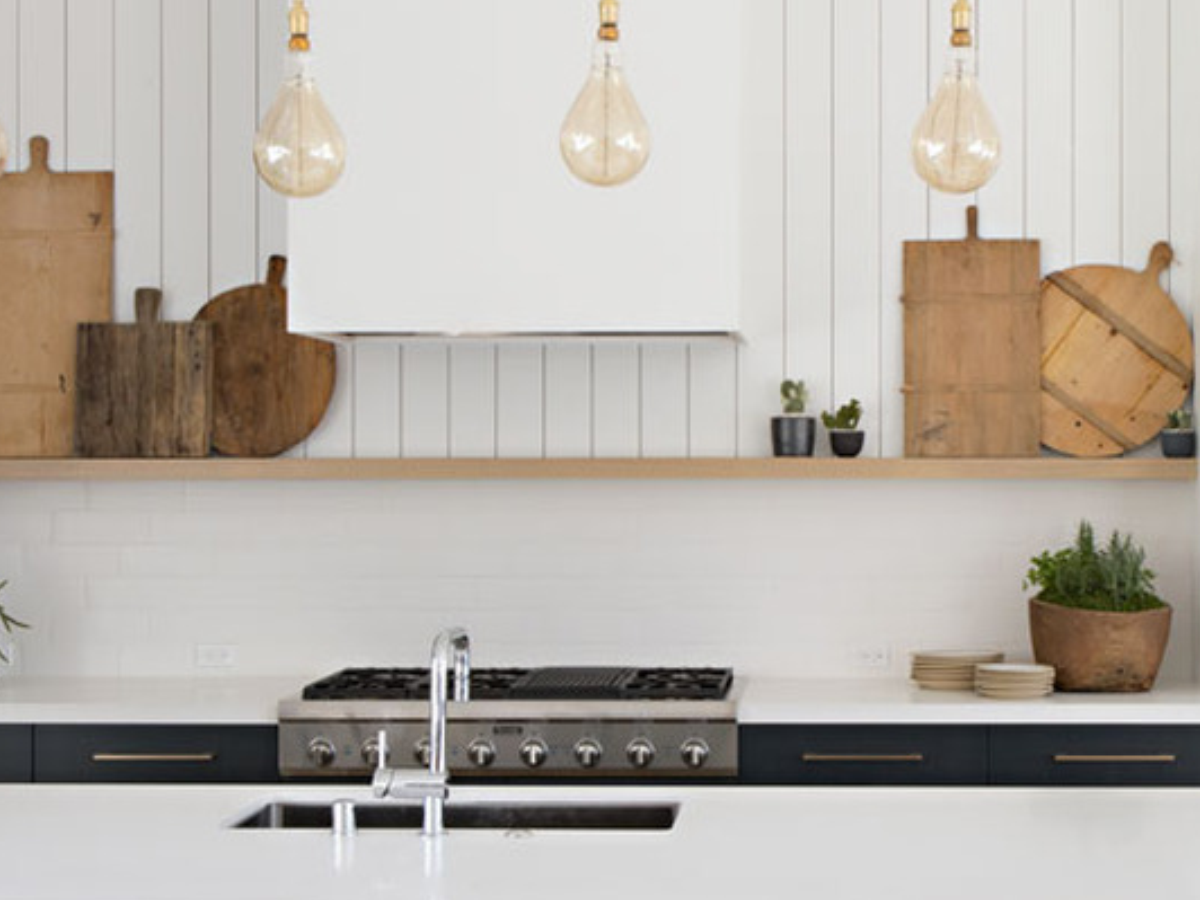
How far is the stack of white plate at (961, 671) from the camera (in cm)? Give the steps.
Edges: (910, 660), (1000, 661)
Actual span ≈ 23.5 cm
Span in pixels = √((1000 - 910)² + (661 - 660)²) = 90 px
Focal length ≈ 1970 px
Depth = focal length × actual span / span in pixels = 1970 × 23.5 / 90 = 514.4 cm
